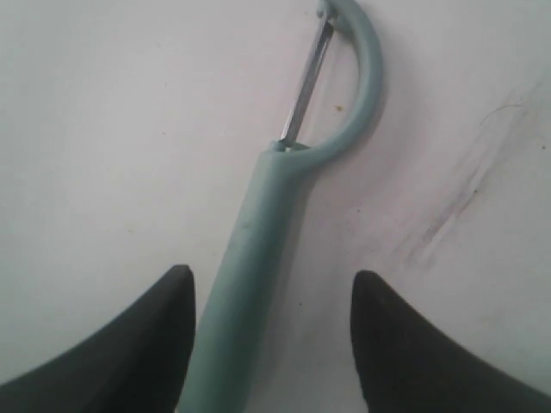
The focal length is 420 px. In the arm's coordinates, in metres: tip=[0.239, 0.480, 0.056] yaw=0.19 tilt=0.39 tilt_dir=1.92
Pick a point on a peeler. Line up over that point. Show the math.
Peeler: pixel (256, 259)
Going straight down, the gripper lands at: (277, 278)
Error right in the picture ≈ -0.008 m
Error up in the picture ≈ 0.008 m
Picture right, in the arm's axes = (cos(yaw), sin(yaw)) = (cos(0.19), sin(0.19)) = (0.982, 0.189)
Picture up, in the arm's axes = (-sin(yaw), cos(yaw)) = (-0.189, 0.982)
Move = error right × picture right + error up × picture up = -0.008 × (0.982, 0.189) + 0.008 × (-0.189, 0.982) = (-0.009, 0.006) m
Target = tip + move = (0.239, 0.480) + (-0.009, 0.006) = (0.230, 0.486) m
Length of the move = √((-0.009)² + 0.006²) = 0.011 m
Lined up before moving (within 0.02 m)? 0.011 < 0.02, so yes
